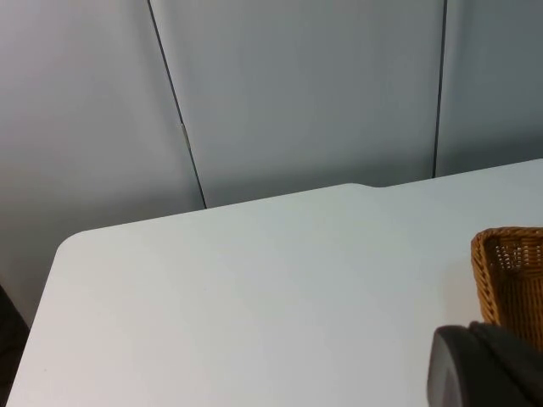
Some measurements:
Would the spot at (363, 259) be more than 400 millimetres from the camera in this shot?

Yep

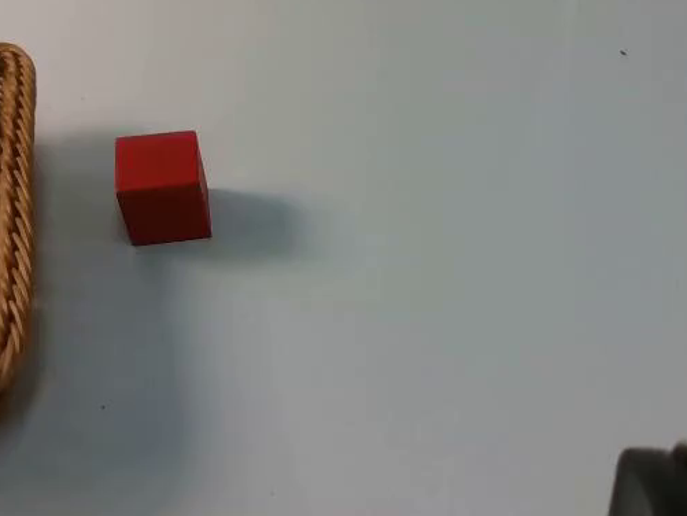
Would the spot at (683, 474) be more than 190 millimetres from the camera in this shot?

Nope

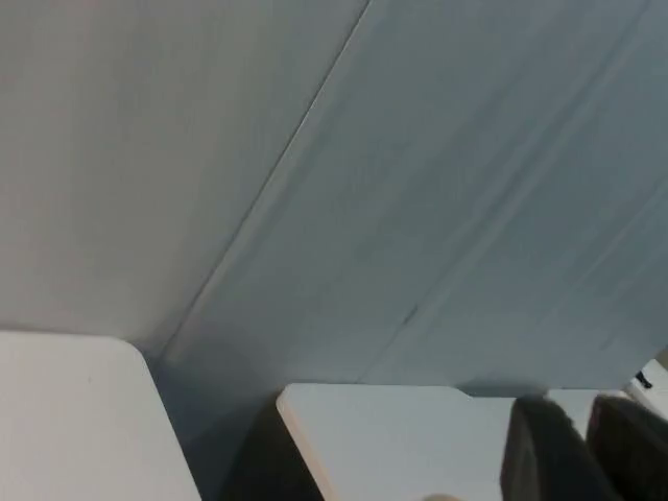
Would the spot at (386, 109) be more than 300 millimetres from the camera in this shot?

Yep

